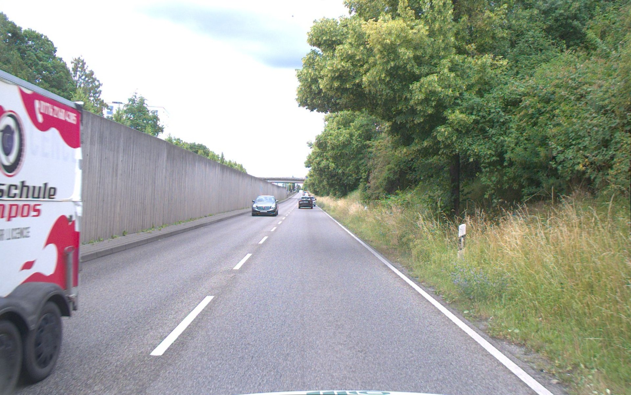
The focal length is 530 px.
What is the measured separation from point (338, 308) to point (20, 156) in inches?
174

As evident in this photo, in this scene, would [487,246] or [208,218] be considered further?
[208,218]

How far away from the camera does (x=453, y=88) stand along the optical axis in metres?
13.0

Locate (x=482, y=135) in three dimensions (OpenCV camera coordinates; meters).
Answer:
(3.86, -1.32, 12.64)

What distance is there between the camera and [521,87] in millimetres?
12483

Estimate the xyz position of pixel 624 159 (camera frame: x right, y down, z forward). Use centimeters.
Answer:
(492, -54, 860)

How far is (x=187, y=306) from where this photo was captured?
7340 millimetres

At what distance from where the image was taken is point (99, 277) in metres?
5.90

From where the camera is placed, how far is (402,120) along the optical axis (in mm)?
13766

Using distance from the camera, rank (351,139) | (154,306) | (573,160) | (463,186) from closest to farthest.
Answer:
(154,306)
(573,160)
(463,186)
(351,139)

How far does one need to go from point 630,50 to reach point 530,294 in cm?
441

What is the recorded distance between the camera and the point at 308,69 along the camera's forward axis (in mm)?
16013

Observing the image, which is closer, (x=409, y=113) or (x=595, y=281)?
(x=595, y=281)

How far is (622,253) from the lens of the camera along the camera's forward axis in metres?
6.22

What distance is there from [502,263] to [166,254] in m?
8.75

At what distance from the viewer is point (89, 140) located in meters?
5.71

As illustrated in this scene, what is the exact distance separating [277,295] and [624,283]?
477 cm

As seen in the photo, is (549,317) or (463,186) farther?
(463,186)

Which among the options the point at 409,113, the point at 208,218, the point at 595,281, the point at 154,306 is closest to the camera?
the point at 595,281

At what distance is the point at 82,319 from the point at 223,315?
6.78 ft

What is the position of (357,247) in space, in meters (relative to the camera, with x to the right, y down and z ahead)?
(1.13, 1.55, 16.33)

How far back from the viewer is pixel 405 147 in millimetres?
14052

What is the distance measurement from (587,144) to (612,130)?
3.21ft
